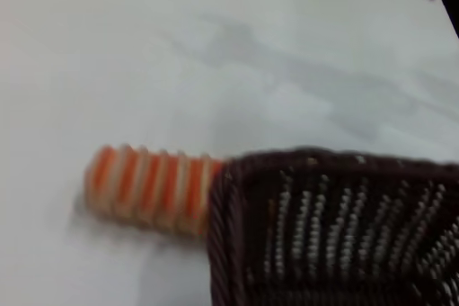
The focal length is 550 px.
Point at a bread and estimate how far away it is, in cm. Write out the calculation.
Location: (150, 187)
Edges: (141, 227), (157, 152)
Apparent size = √((157 − 141)² + (227 − 152)²) = 77 px
Actual size ≈ 5.7 cm
Distance from the camera = focal length × actual size / apparent size = 550 × 5.7 / 77 = 40.7 cm
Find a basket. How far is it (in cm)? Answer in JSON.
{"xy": [333, 263], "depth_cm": 38.1}
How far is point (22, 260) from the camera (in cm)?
37.7
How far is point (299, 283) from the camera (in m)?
0.38
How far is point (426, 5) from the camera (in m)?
0.66
